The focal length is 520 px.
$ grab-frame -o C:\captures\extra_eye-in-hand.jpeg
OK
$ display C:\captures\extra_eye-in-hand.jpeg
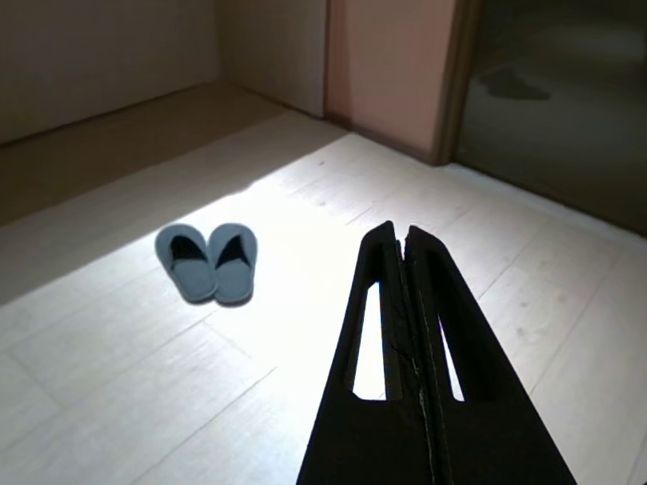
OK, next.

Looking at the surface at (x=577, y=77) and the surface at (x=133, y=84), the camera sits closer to the surface at (x=577, y=77).
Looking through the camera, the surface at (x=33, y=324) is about one hundred four centimetres away.
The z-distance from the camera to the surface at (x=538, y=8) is one hundred twenty-four centimetres.
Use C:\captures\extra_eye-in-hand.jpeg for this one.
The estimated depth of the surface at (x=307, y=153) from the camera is one hundred sixty-three centimetres.
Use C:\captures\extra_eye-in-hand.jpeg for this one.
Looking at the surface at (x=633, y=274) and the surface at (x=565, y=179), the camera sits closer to the surface at (x=633, y=274).
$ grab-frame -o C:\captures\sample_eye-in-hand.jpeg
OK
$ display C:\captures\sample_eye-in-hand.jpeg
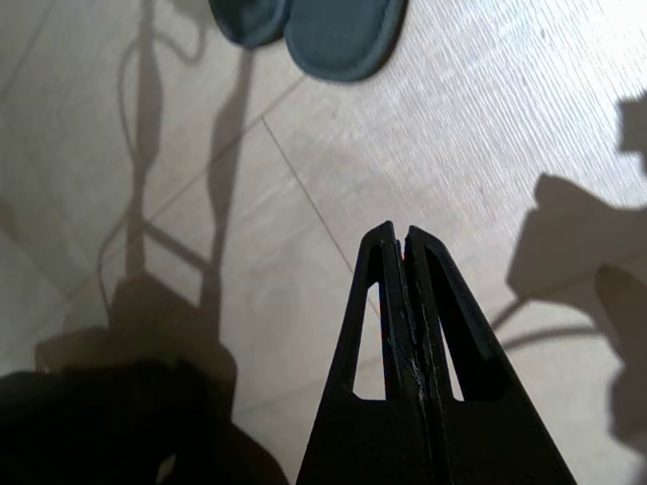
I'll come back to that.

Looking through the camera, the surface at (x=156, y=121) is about forty-four centimetres away.
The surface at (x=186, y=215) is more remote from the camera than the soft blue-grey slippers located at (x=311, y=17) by thirteen centimetres.
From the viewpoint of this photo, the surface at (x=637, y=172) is twenty-five centimetres away.
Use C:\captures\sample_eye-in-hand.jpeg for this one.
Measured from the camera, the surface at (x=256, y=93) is thirty-seven centimetres away.
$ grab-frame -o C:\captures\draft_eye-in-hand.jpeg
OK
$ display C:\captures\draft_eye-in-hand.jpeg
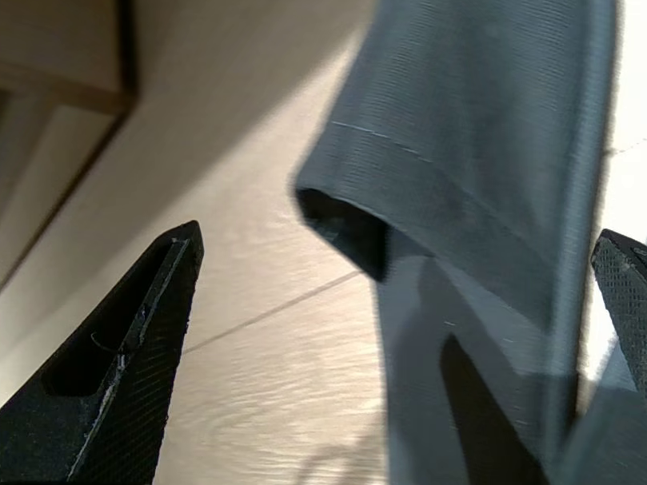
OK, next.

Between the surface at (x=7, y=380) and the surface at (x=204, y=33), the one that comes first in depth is the surface at (x=204, y=33).
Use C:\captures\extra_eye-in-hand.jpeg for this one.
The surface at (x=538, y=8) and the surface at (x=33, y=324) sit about one hundred thirty-three centimetres from each other.
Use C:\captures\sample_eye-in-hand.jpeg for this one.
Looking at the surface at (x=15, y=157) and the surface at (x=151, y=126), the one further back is the surface at (x=15, y=157).
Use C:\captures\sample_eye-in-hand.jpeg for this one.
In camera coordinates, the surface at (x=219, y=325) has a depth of forty-seven centimetres.
